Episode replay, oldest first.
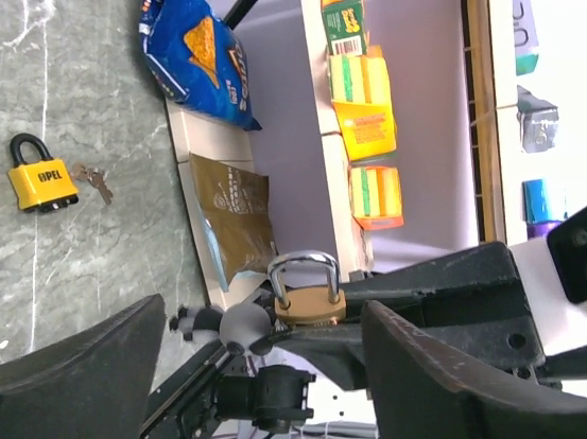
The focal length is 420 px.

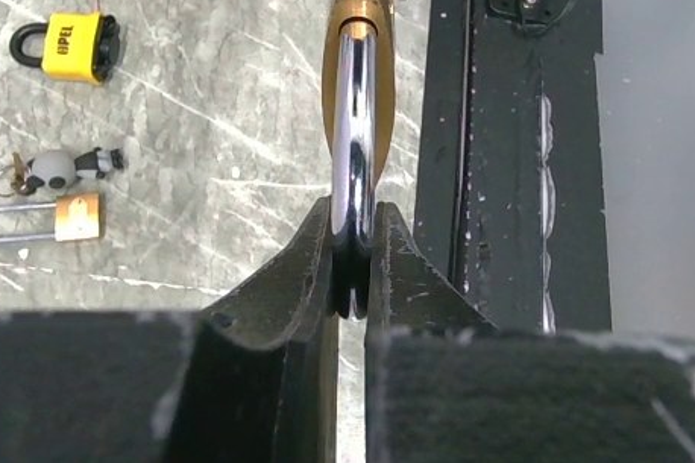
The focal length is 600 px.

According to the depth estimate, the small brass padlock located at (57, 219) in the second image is 0.379 m from the camera.
